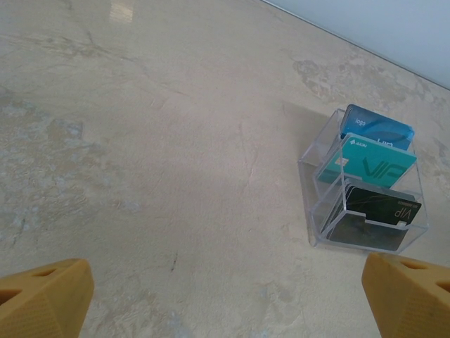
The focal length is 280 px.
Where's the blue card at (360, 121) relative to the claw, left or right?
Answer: right
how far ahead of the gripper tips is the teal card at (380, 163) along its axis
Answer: roughly 17.2 cm
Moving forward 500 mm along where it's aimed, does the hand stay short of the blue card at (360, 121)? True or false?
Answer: false
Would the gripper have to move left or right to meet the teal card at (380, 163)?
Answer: right
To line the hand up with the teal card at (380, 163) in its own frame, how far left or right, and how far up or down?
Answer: right 15.2 cm, down 4.1 cm
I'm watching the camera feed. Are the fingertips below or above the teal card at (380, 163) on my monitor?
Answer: below
